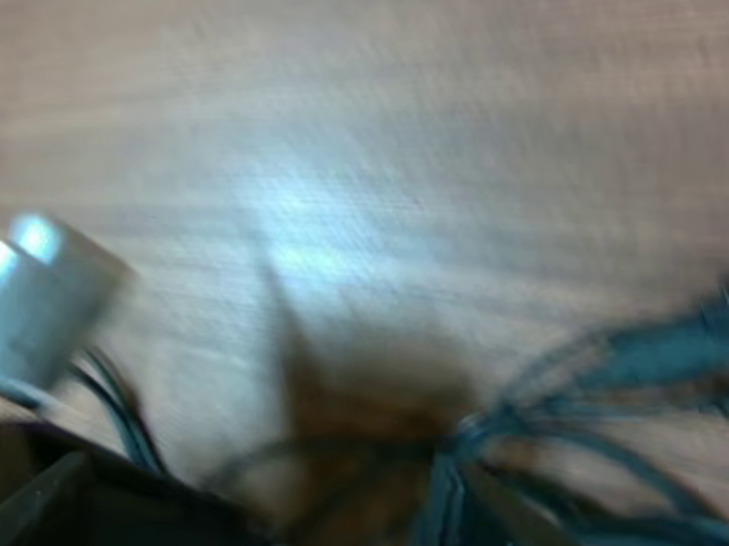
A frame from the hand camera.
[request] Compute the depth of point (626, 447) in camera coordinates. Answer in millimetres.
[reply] 167 millimetres
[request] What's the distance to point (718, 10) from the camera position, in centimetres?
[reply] 17.8 centimetres
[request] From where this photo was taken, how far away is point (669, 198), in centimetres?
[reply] 17.4 centimetres
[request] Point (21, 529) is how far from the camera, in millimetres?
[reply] 63 millimetres
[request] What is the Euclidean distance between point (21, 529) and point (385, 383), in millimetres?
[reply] 142 millimetres
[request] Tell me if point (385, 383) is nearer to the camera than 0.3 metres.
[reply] yes
